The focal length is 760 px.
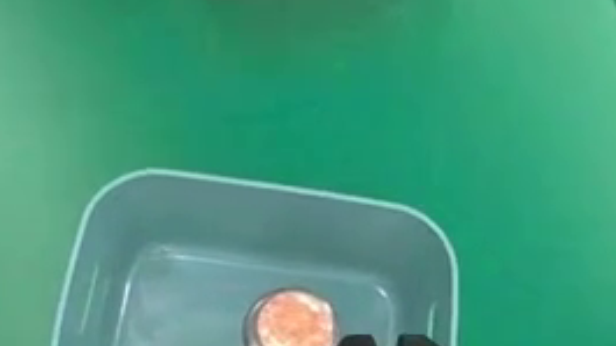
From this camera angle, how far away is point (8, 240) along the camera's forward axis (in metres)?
0.363

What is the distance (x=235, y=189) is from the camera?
1.059ft

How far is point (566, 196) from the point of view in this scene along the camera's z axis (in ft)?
1.328

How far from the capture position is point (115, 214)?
0.323 meters

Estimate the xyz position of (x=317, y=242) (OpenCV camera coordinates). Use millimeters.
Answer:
(4, 33, 351)

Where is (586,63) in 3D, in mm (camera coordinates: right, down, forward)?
(164, -63, 447)

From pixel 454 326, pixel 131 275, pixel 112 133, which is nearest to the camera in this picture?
pixel 454 326

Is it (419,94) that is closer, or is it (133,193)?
(133,193)

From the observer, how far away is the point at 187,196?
33.1 centimetres

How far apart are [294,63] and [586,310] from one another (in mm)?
204

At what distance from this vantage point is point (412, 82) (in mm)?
428

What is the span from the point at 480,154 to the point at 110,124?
0.644ft

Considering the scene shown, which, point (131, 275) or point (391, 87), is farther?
point (391, 87)

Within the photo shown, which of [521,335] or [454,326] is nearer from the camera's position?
[454,326]

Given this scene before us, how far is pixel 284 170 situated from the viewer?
1.297ft

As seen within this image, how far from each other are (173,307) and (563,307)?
19.4 cm

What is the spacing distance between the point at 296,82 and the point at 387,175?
0.237 feet

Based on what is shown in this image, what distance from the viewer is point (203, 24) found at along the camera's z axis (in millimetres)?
432

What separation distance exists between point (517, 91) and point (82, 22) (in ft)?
0.801

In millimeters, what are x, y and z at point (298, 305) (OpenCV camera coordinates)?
(-4, 53, 297)

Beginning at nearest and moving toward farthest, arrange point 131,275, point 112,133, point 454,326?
point 454,326, point 131,275, point 112,133

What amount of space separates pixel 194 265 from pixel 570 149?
21.5cm

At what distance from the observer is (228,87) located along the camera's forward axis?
415 mm
